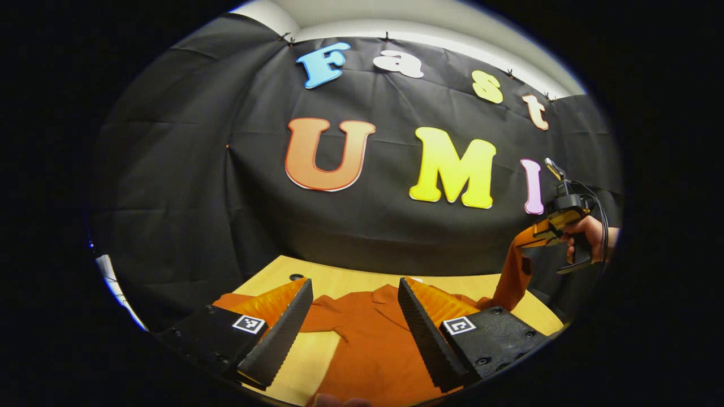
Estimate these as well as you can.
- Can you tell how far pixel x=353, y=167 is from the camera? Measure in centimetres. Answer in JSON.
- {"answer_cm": 58}
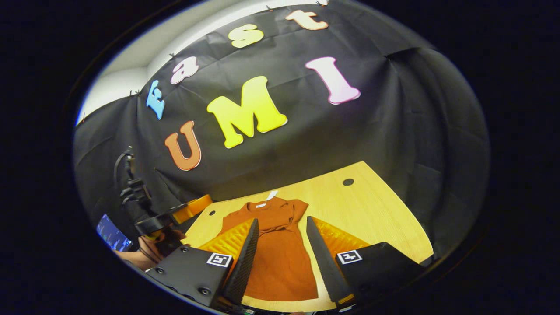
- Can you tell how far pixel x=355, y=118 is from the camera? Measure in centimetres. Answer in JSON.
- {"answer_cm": 62}
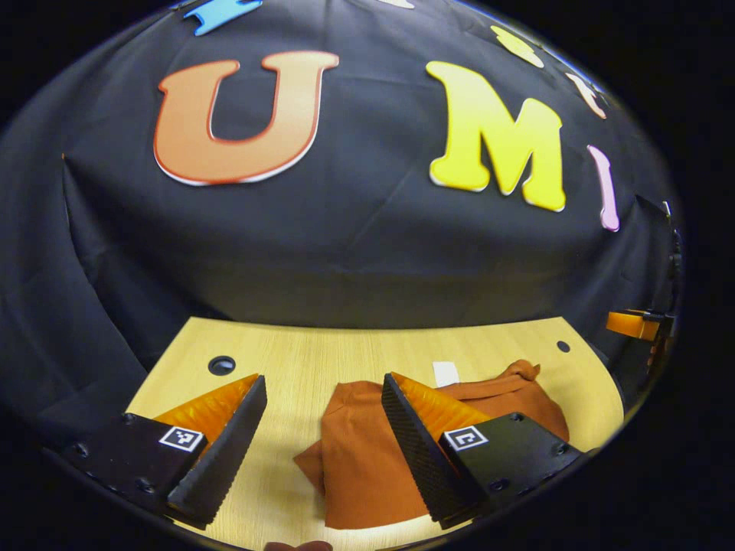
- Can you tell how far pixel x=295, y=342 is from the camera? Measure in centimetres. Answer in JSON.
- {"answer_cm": 31}
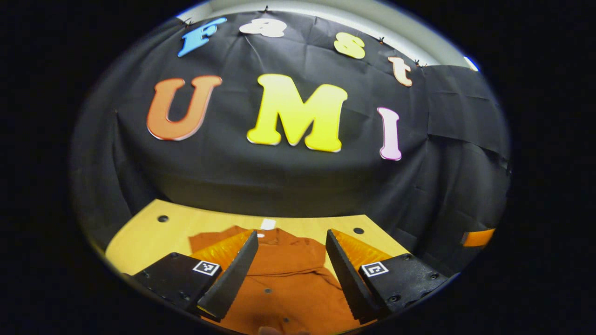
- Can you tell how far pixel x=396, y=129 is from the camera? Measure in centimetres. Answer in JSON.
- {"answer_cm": 58}
